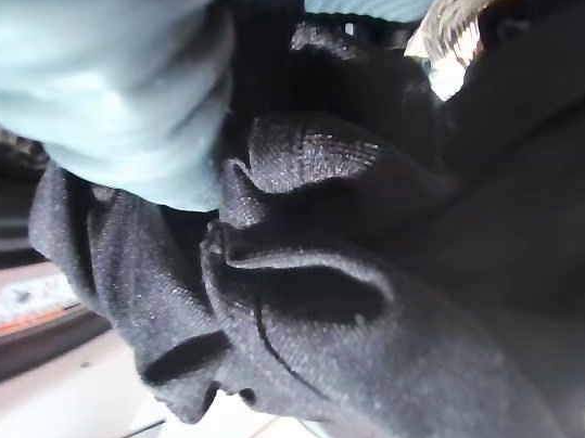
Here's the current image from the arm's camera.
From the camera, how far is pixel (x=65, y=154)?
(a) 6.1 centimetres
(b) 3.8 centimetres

(a) 6.1 centimetres

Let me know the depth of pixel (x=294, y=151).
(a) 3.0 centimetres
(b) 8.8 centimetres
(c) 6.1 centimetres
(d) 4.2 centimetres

(c) 6.1 centimetres

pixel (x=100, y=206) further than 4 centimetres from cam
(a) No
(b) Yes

(b) Yes

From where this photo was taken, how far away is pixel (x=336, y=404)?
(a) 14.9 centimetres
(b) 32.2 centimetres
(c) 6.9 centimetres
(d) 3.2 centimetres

(c) 6.9 centimetres

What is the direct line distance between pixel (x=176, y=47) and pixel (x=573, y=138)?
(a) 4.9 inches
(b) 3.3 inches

(b) 3.3 inches

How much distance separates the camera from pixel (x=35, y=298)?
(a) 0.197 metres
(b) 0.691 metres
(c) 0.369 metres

(a) 0.197 metres

